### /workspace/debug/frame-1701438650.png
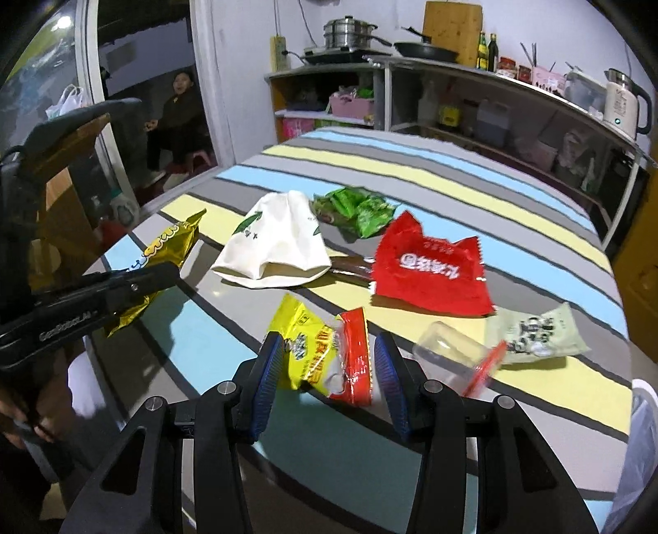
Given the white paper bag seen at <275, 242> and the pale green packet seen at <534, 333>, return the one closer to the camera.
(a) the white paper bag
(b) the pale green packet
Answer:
b
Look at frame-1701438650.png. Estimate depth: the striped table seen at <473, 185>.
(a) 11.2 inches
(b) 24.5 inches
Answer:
a
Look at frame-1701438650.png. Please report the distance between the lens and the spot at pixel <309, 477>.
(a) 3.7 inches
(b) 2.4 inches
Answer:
a
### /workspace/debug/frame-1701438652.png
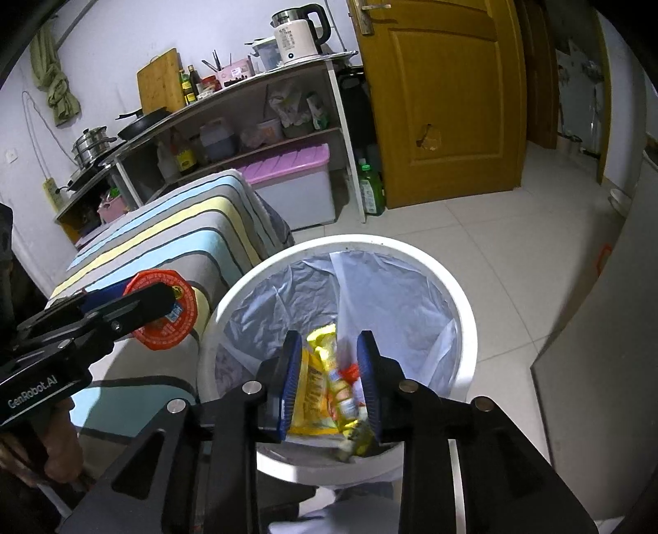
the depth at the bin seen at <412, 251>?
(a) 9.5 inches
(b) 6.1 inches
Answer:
a
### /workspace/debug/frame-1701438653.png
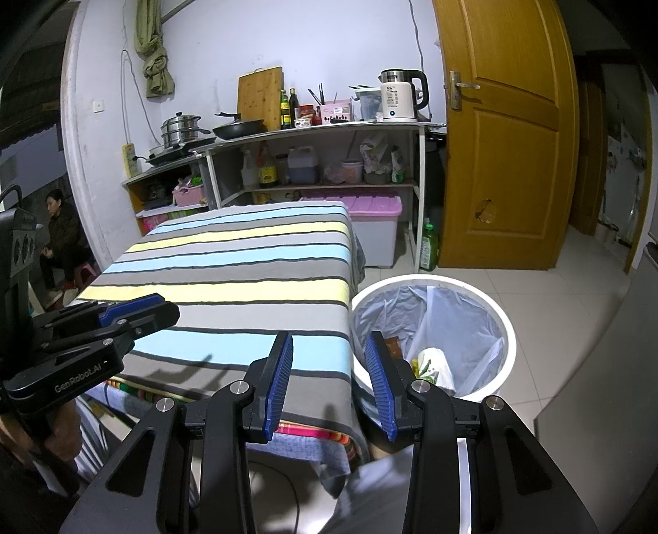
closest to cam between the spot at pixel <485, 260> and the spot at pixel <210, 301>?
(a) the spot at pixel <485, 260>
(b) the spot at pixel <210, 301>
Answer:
b
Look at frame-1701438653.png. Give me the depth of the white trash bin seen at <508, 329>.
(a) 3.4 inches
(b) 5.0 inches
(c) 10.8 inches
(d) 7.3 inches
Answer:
c
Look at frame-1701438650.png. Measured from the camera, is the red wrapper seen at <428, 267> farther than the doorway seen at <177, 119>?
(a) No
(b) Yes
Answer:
a
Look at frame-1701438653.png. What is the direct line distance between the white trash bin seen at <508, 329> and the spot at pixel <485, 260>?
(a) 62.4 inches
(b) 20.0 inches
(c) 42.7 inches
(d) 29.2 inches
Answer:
c
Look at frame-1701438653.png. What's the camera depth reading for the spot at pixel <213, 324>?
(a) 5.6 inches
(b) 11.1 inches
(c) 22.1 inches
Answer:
b
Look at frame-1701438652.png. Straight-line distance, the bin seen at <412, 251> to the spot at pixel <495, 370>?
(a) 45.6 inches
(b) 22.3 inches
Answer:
b
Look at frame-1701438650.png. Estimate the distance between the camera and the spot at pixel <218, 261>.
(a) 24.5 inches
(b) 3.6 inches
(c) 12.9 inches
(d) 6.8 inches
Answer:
d
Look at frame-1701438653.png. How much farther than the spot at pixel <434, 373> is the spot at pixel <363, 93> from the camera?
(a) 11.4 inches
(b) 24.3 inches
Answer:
b
